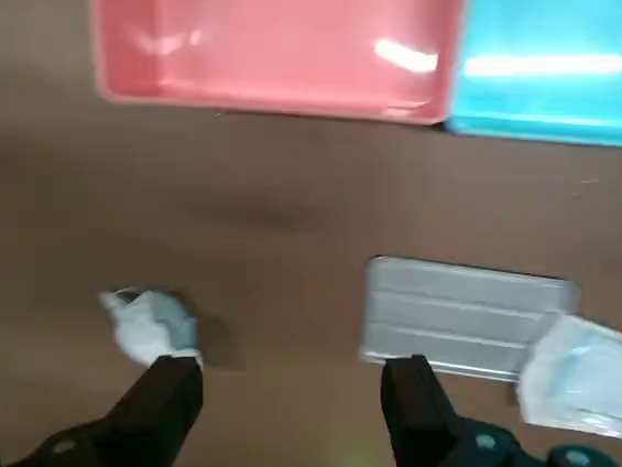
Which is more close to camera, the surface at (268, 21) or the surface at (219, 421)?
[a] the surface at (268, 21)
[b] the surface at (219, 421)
a
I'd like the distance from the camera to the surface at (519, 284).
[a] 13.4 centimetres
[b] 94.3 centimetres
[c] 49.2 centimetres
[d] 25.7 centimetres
c
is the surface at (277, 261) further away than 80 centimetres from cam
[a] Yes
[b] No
b
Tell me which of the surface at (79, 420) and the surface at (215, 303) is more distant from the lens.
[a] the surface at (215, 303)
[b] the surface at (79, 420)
b
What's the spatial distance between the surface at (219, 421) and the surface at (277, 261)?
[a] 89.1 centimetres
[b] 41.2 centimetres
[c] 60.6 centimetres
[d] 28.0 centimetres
d
